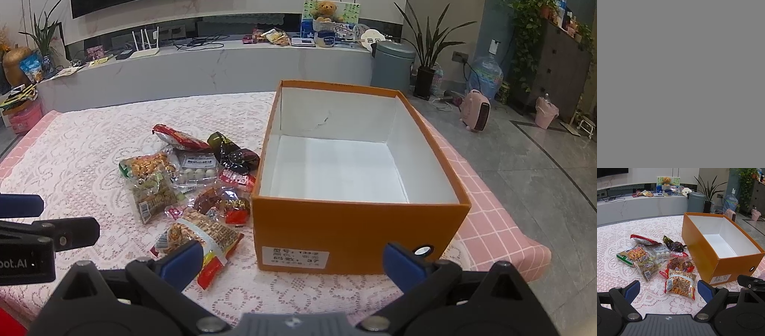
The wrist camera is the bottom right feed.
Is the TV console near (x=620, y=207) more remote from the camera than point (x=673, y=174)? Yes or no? no
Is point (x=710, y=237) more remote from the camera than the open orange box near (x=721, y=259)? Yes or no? yes
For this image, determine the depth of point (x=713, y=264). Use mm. 295 mm
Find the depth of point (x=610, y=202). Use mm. 1253 mm
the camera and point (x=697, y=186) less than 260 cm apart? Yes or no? yes
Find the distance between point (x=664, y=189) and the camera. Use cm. 158.0 cm
